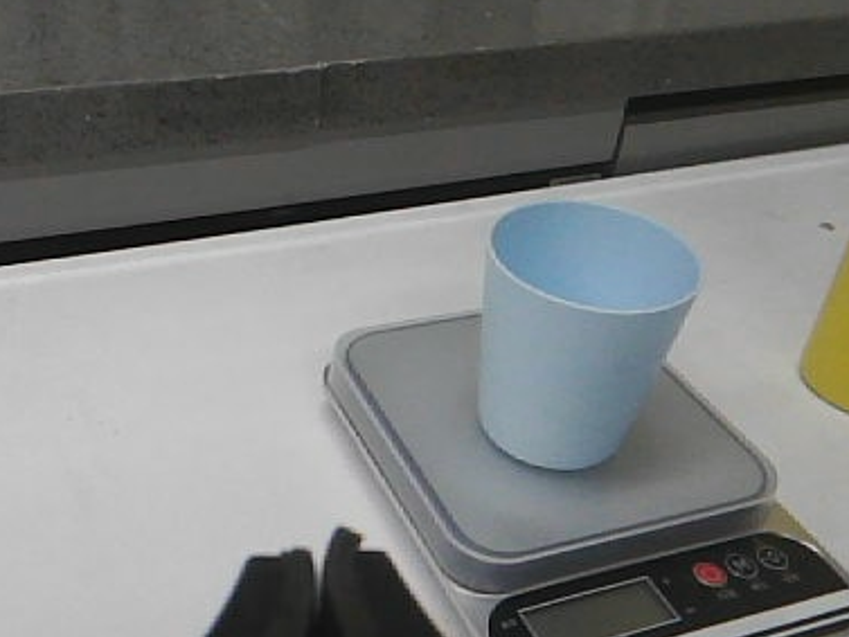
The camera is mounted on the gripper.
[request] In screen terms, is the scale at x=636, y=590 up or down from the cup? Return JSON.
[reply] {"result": "down"}
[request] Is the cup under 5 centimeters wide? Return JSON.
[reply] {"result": false}
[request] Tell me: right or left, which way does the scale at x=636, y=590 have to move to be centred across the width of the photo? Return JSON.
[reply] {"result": "left"}
